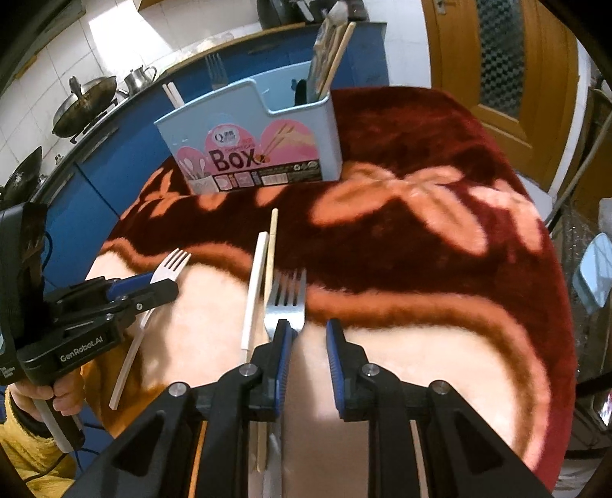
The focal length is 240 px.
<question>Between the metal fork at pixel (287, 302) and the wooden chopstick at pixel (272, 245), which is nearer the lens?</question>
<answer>The metal fork.</answer>
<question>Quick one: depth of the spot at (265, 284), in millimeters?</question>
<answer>Around 153 mm.</answer>
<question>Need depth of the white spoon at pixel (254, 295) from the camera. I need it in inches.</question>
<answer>Around 5.9 in.</answer>
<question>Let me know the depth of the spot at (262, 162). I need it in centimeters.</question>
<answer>Around 20.6 cm.</answer>
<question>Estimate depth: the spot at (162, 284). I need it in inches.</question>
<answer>Around 6.2 in.</answer>
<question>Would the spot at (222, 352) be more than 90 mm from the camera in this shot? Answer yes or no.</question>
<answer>Yes.</answer>
